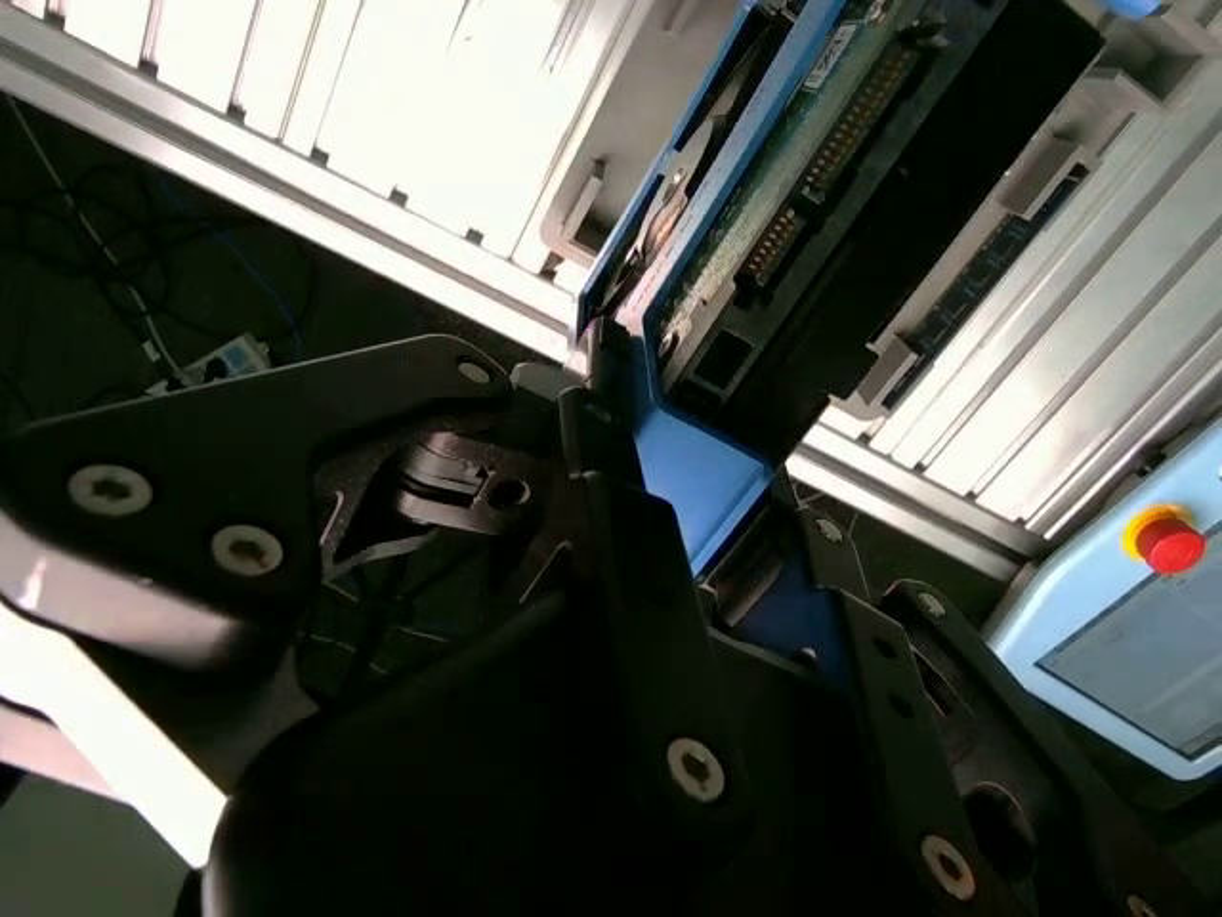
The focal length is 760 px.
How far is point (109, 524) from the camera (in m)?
0.064
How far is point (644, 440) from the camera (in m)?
0.125
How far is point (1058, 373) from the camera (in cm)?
40.7
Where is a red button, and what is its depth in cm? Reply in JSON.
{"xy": [1169, 543], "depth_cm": 39.4}
